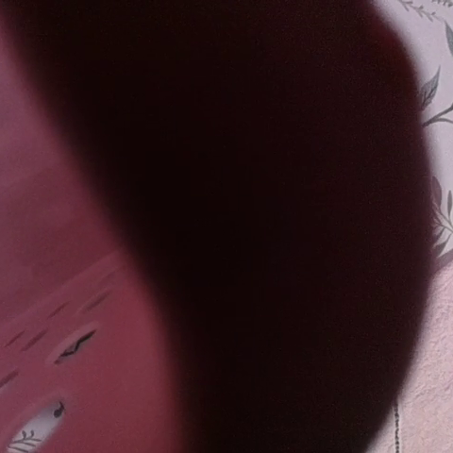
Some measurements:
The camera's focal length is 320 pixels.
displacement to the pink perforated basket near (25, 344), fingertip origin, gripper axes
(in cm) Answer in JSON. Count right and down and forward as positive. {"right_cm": -5.4, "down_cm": -1.0, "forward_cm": 0.3}
